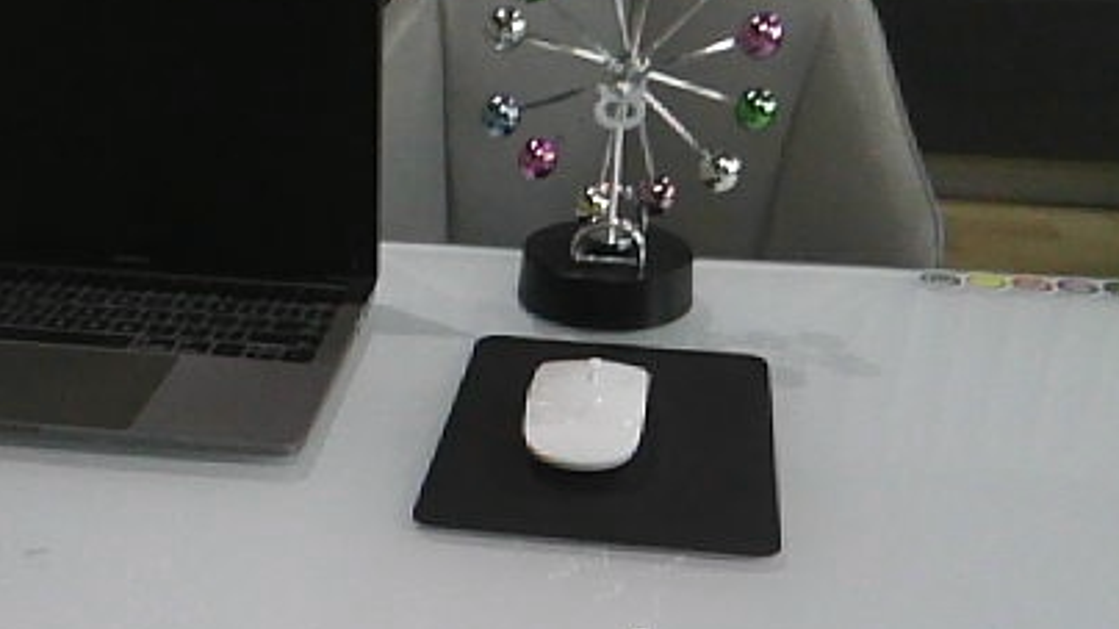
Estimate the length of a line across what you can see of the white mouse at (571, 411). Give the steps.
Actual size ≈ 5.6 cm
Edges: (528, 406), (643, 421)
Apparent size = sqrt((643 - 528)^2 + (421 - 406)^2) = 116 px
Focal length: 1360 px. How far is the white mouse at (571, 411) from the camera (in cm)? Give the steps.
Distance from the camera = focal length * actual size / apparent size = 1360 * 5.6 / 116 = 65.7 cm
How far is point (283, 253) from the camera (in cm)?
82.8
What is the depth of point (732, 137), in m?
1.00
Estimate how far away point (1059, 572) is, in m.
0.59
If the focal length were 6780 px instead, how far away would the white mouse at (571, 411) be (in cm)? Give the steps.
Distance from the camera = focal length * actual size / apparent size = 6780 * 5.6 / 116 = 327.3 cm
